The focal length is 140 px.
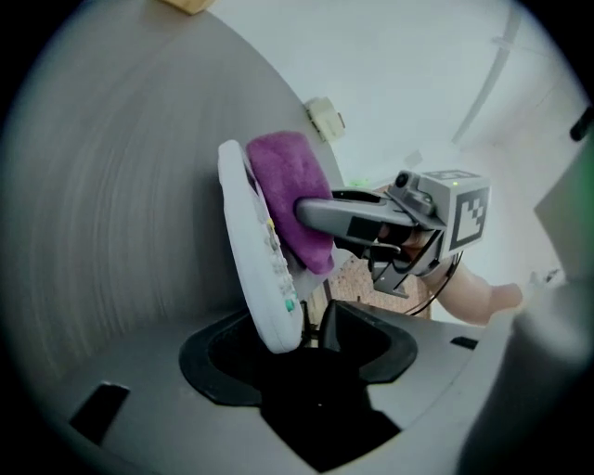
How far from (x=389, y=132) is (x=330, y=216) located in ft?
4.189

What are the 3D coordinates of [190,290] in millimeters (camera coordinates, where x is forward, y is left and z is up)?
(64, 61, -31)

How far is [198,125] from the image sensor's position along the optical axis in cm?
8.4

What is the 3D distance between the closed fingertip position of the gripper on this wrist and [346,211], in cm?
7.9

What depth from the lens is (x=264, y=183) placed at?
116mm

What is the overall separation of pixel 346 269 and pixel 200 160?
2.009m

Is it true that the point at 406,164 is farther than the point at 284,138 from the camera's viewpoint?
Yes

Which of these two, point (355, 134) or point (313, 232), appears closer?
point (313, 232)

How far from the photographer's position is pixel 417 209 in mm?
107

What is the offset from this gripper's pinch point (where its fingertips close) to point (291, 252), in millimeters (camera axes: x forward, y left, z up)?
(54, 17, 34)

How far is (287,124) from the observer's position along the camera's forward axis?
27.1 centimetres

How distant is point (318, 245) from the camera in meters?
0.147

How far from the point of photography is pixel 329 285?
6.461 ft

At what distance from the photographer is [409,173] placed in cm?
12.2

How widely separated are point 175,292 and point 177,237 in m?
0.030

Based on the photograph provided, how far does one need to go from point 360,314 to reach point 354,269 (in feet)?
6.430

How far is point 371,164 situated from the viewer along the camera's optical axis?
1295 mm

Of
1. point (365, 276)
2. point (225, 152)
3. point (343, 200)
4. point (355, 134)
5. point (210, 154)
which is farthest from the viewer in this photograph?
point (365, 276)

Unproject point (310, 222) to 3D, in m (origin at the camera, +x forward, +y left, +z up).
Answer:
(0.127, -0.010, 0.013)

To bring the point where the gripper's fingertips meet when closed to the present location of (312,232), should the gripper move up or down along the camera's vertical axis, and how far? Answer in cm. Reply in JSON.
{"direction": "up", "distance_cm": 5.7}

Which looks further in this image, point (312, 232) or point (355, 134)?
point (355, 134)

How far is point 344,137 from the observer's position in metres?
0.887

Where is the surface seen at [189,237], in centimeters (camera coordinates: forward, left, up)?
(7.1, 6.5, -0.1)

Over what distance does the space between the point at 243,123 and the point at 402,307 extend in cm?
242.6

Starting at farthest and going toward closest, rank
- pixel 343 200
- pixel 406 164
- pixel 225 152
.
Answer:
pixel 406 164, pixel 343 200, pixel 225 152

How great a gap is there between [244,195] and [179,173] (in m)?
0.053

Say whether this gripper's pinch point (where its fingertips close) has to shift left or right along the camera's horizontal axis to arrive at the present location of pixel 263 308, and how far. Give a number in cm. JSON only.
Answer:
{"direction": "left", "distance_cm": 2.4}
